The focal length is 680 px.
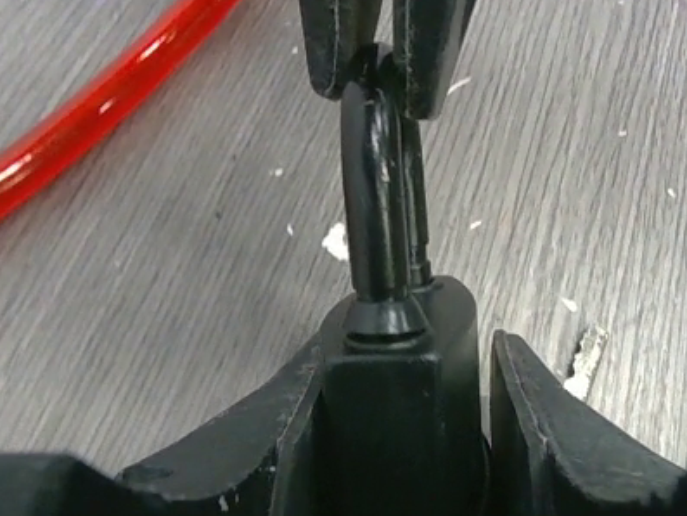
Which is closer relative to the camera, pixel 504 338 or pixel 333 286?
pixel 504 338

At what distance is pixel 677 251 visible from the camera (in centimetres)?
17.6

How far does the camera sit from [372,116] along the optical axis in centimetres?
10.7

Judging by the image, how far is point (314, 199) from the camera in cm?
18.5

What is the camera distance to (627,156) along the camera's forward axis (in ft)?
0.626

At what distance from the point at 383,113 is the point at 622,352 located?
0.097 meters

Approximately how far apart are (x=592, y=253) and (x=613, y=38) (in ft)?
0.268

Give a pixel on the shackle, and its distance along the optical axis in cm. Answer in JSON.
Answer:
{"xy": [379, 196], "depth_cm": 10.6}

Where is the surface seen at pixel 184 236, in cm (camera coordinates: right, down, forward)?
(-4.0, -0.6, 18.1)

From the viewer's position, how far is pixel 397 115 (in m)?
0.108

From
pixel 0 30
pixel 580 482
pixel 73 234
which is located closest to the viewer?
pixel 580 482

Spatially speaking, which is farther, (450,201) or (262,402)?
(450,201)

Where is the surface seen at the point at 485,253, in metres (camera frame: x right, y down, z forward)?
(0.038, -0.001, 0.177)

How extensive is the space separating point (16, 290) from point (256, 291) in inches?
2.28

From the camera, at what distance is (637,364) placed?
16.2 cm

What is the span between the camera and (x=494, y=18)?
0.217 metres

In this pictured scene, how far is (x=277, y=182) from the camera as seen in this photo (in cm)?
18.8
